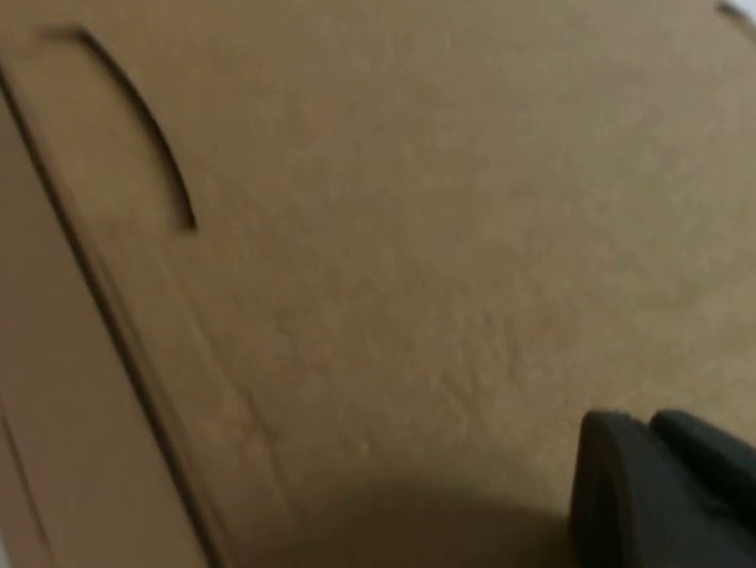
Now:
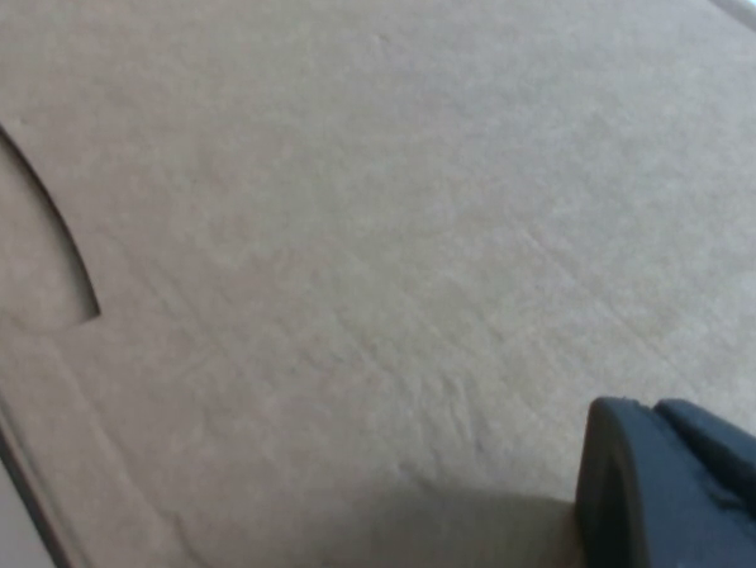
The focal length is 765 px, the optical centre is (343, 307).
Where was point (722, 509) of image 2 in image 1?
on the gripper
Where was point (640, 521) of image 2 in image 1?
on the gripper
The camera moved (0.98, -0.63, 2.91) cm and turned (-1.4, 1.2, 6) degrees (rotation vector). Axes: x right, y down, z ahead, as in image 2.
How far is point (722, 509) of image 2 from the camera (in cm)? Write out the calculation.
Same point in image 1: it moves with the camera, so can't triangulate
Depth ≈ 8.8 cm
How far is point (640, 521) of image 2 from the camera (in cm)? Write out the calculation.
Same point in image 1: it moves with the camera, so can't triangulate
Depth ≈ 8.5 cm
